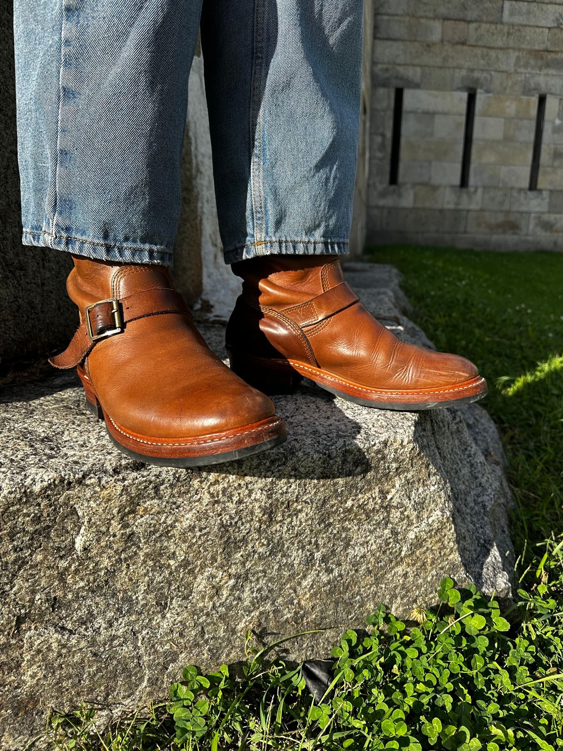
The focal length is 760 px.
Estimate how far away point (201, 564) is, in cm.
76.9
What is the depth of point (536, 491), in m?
1.205
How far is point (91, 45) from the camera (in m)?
0.688
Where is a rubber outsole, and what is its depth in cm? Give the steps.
Location: (296, 370)
Opposite edges: (231, 366), (486, 395)
Span in the image = √((486 − 231)² + (395 − 366)²) = 257 px
Actual span ≈ 30.0 cm
Depth = focal length × actual span / span in the image = 760 × 30.0 / 257 = 88.7 cm
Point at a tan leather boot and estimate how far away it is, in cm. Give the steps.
Location: (332, 341)
Opposite edges: (238, 300), (475, 400)
Span in the image = √((475 − 238)² + (400 − 300)²) = 257 px
Actual span ≈ 28.9 cm
Depth = focal length × actual span / span in the image = 760 × 28.9 / 257 = 85.5 cm
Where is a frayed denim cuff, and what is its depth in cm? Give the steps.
Location: (100, 248)
Opposite edges: (22, 237), (171, 258)
Span in the image = √((171 − 22)² + (258 − 237)²) = 150 px
Actual span ≈ 14.5 cm
Depth = focal length × actual span / span in the image = 760 × 14.5 / 150 = 73.5 cm
